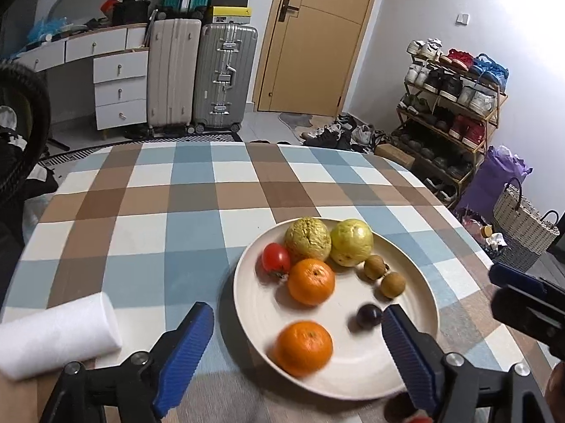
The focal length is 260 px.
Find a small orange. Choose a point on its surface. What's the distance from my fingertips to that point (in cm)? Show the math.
Where the fingertips would meet: at (296, 304), depth ≈ 13.1 cm
Small orange: at (312, 277), depth ≈ 21.2 cm
Ahead = object depth - fingertip depth = 21.2 - 13.1 = 8.1 cm
Right of the fingertips ≈ 1.3 cm
Down from the fingertips ≈ -0.1 cm
Distance = √(ahead² + right² + down²) = √(8.1² + 1.3² + (-0.1)²) = 8.2 cm
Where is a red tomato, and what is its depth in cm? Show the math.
Position in the image: (274, 256)
Opposite edges: (268, 273), (284, 248)
Apparent size = √((284 - 268)² + (273 - 248)²) = 30 px
True size ≈ 2.7 cm
Distance = focal length × true size / apparent size = 260 × 2.7 / 30 = 23.4 cm
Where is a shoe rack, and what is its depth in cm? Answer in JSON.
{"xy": [492, 122], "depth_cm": 112.5}
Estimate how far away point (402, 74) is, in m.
1.741
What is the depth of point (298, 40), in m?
1.750
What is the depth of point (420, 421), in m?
0.142
